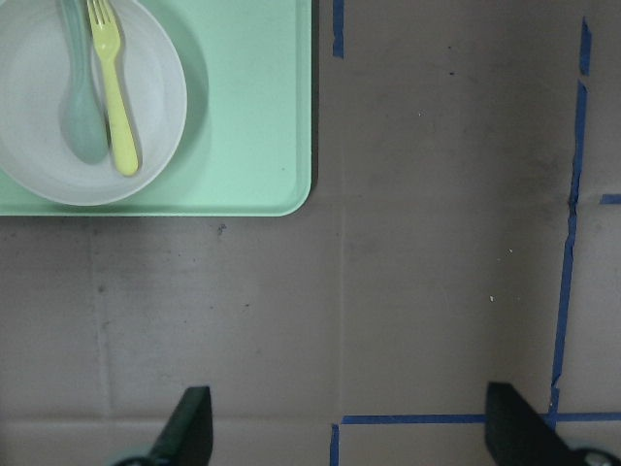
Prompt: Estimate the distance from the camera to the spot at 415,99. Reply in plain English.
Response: Looks like 43.2 cm.

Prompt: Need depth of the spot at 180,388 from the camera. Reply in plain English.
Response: It's roughly 47.4 cm from the lens.

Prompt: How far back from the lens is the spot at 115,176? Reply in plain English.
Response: Looks like 43.6 cm.

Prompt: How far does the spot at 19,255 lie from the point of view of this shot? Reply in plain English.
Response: Around 44.8 cm.

